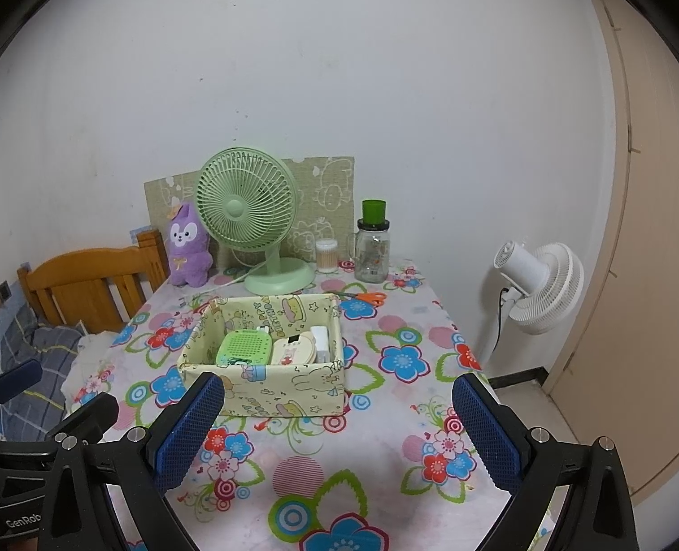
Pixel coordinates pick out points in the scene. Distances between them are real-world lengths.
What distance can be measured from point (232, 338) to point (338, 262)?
1.266 feet

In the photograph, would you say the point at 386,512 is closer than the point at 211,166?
Yes

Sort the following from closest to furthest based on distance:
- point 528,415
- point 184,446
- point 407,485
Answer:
point 184,446
point 407,485
point 528,415

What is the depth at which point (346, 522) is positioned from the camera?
19.2 cm

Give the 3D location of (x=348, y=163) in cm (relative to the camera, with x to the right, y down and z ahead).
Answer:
(2.3, -28.5, 66.0)

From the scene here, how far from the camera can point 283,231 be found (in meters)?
0.52

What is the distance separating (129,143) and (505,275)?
44.29 inches

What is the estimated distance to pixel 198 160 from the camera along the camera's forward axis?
2.017 feet

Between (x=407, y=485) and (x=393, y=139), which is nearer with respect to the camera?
(x=407, y=485)

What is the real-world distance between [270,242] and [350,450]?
0.40m

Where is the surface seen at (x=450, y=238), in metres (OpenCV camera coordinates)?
(0.328, -0.113, 0.765)

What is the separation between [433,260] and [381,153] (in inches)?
13.60

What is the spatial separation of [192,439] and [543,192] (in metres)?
1.03

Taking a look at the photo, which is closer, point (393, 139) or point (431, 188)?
point (393, 139)

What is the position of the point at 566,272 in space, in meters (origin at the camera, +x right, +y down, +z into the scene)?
(0.592, -0.023, 0.543)

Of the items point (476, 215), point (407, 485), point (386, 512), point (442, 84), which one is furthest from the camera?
point (476, 215)

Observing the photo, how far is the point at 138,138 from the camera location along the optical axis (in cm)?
55.2

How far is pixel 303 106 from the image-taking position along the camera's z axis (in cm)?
58.5

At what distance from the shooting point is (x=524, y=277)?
0.63 meters

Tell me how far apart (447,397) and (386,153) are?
22.68 inches

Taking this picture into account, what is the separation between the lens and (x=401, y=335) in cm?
46.7

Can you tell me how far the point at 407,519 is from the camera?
7.46 inches

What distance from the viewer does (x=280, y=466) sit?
0.833 feet
